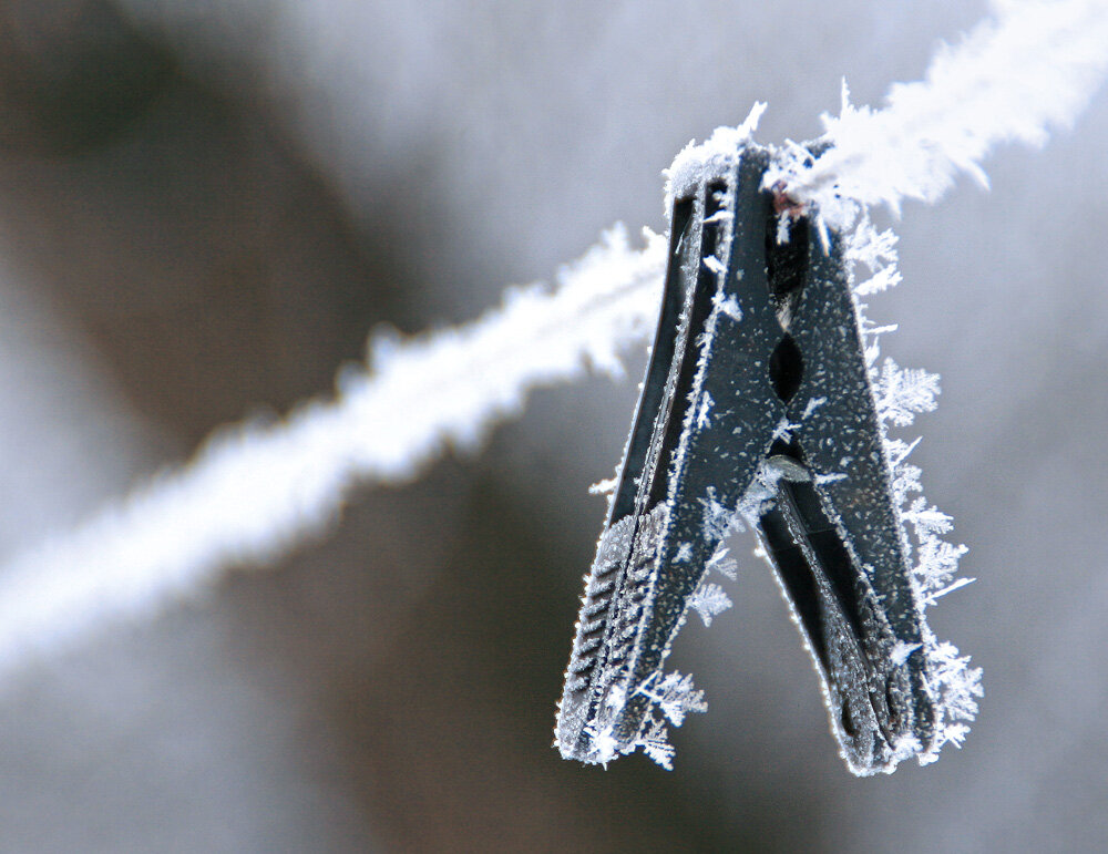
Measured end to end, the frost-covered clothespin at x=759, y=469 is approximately 2.9 in.
